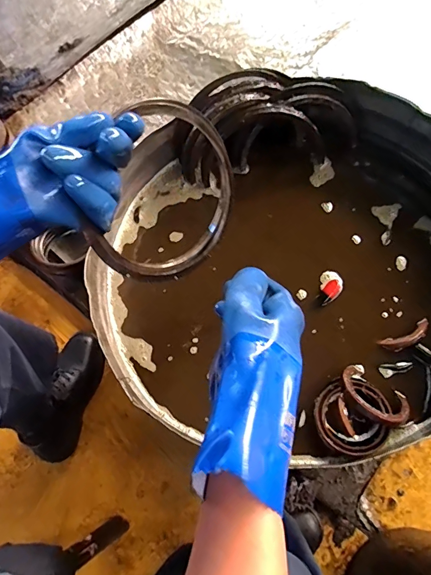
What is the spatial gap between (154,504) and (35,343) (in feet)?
1.205

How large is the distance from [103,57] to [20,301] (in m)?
0.754

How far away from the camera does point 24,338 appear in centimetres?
60.6

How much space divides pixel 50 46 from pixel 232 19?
0.589 m

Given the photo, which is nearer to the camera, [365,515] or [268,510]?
[268,510]

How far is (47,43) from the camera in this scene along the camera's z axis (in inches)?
49.12

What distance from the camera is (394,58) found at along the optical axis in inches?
45.75

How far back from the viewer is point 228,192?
43.3cm

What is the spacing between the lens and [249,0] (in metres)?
1.303

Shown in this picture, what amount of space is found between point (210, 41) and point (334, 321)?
1070mm

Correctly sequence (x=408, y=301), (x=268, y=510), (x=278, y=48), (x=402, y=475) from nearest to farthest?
1. (x=268, y=510)
2. (x=408, y=301)
3. (x=402, y=475)
4. (x=278, y=48)

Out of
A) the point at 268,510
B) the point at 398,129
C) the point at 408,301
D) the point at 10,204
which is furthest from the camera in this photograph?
the point at 398,129

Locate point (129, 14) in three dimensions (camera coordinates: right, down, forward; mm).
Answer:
(-287, -912, 1302)

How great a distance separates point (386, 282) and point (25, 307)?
2.458 ft

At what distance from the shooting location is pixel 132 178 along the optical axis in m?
0.603

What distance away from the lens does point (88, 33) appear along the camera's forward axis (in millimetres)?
1235

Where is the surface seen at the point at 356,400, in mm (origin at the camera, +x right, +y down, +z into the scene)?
(167, 133, 460)

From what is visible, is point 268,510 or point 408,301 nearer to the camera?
point 268,510

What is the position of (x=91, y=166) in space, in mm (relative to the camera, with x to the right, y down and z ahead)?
(-105, -102, 329)

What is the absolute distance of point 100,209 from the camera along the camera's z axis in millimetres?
345

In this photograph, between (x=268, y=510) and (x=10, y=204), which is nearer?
(x=268, y=510)

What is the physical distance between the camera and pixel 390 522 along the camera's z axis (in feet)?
2.156

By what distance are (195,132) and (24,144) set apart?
315 mm
